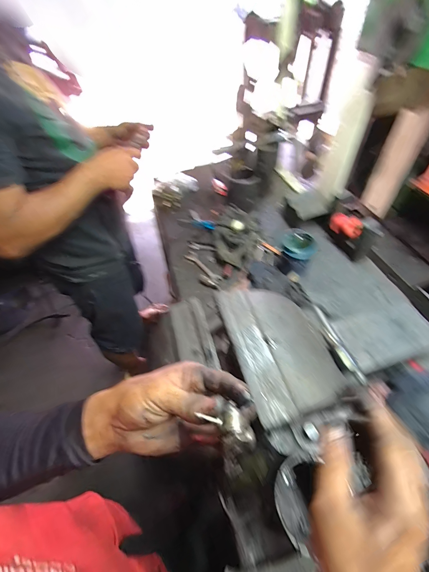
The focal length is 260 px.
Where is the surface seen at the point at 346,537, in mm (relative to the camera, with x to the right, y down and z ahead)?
(90, 171, 177)

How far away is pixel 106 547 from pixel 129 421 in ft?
0.85

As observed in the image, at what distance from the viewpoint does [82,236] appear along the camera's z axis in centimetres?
71.4

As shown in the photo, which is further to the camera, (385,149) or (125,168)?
(385,149)

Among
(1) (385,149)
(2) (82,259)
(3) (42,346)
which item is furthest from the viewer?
(3) (42,346)

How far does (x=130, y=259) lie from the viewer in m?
0.93

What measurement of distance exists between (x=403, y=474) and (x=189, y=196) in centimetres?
103.9

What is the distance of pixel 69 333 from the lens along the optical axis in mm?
1686

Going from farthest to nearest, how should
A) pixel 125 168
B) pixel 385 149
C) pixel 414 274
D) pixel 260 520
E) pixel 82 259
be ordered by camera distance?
1. pixel 385 149
2. pixel 414 274
3. pixel 82 259
4. pixel 125 168
5. pixel 260 520

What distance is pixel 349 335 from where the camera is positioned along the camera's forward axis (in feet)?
1.57

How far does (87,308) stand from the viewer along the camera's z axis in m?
0.88

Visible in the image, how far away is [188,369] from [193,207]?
0.89m

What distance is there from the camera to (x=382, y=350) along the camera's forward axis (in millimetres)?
460

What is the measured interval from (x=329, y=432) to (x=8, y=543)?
1.061ft

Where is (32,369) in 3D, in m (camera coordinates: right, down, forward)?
(-1.202, 0.549, 1.721)

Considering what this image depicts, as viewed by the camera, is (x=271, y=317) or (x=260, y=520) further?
(x=260, y=520)

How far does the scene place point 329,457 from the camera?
211 millimetres

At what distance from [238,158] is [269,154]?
7.28 inches

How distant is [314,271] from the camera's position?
79.0cm

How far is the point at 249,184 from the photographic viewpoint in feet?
2.83

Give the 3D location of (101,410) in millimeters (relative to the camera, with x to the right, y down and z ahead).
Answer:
(-110, 121, 253)

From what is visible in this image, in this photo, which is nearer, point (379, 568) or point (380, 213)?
point (379, 568)

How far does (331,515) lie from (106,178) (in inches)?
26.83
